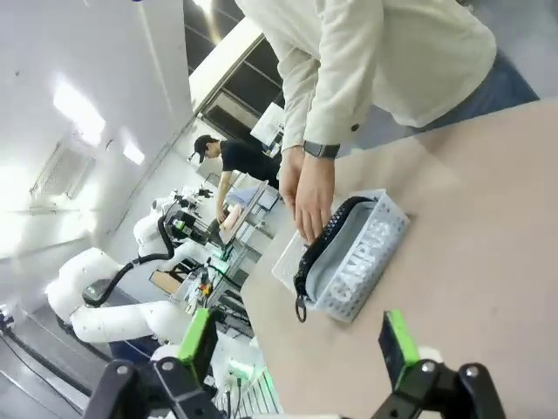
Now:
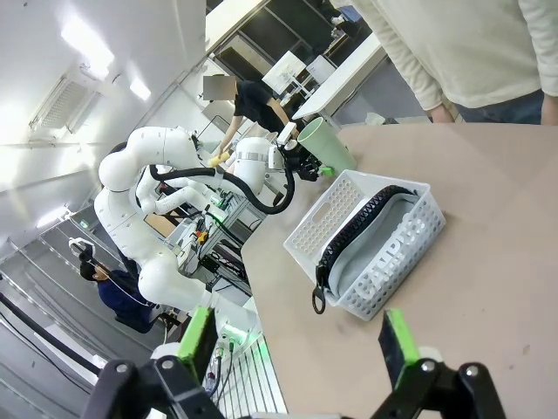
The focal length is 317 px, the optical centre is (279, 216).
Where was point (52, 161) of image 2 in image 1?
[54, 228]
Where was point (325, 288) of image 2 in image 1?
[304, 296]
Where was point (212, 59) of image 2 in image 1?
[200, 119]
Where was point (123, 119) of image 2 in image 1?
[120, 184]
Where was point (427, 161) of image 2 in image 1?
[392, 175]
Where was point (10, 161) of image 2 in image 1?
[14, 227]
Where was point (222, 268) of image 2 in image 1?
[230, 318]
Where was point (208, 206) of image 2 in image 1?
[210, 259]
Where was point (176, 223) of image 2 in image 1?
[181, 280]
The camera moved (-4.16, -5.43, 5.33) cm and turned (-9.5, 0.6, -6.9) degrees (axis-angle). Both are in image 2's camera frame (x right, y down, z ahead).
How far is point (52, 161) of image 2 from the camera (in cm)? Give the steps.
Match in image 1: (54, 228)
Lens distortion: too large to triangulate
Estimated depth ≈ 289.0 cm
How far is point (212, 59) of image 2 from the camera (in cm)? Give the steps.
Match in image 1: (200, 119)
Lens distortion: too large to triangulate
Estimated depth ≈ 539.1 cm
